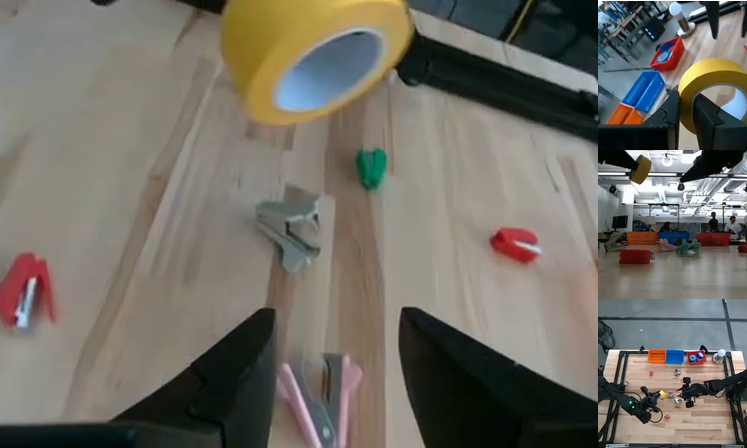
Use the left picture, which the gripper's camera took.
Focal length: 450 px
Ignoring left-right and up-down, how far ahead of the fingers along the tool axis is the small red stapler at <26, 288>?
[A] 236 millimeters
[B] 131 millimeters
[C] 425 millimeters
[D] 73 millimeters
[B] 131 millimeters
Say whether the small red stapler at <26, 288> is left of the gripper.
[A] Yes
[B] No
[A] Yes
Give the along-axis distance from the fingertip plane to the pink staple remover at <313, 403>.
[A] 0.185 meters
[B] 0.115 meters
[B] 0.115 meters
